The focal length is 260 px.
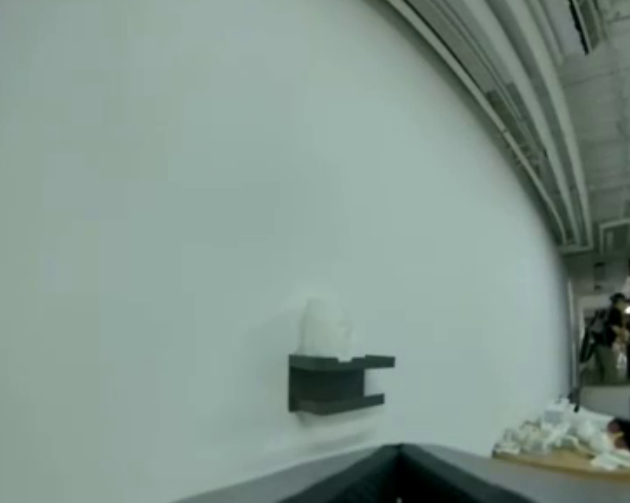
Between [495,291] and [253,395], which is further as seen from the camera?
[495,291]

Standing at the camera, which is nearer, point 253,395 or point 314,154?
point 253,395

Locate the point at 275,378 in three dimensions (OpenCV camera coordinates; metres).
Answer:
(-0.077, 0.218, 0.433)

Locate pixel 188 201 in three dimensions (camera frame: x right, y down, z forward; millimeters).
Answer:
(-204, -86, 438)

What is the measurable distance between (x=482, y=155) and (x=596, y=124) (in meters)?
1.62

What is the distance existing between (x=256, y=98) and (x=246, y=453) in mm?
673

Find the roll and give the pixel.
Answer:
(324,329)

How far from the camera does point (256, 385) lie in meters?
0.41

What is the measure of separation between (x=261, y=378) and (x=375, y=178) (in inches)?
22.38

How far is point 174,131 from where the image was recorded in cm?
44.5

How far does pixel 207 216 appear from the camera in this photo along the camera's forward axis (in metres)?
0.45

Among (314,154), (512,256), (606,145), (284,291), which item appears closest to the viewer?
(284,291)

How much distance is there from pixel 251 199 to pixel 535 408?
2.14 metres

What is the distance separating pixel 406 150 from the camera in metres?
0.85

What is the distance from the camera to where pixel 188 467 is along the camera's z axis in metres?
0.32

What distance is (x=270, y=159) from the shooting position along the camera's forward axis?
1.781ft

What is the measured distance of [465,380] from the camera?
2.494 ft

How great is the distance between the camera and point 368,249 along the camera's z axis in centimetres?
63.7
